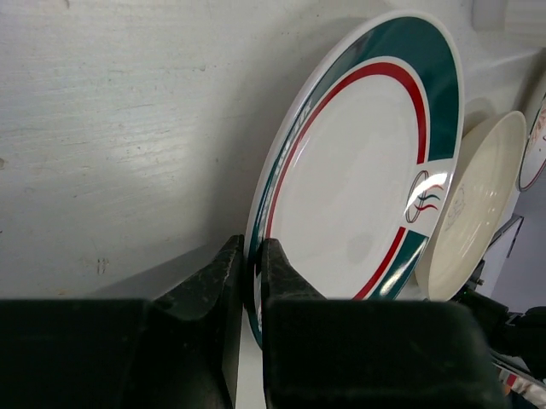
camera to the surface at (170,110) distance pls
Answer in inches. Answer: 4.5 inches
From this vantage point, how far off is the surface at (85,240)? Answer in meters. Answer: 0.110 meters
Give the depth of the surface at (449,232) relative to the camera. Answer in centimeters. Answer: 35.3 centimeters
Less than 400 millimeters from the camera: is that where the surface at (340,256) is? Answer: yes
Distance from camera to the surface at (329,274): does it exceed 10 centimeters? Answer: yes
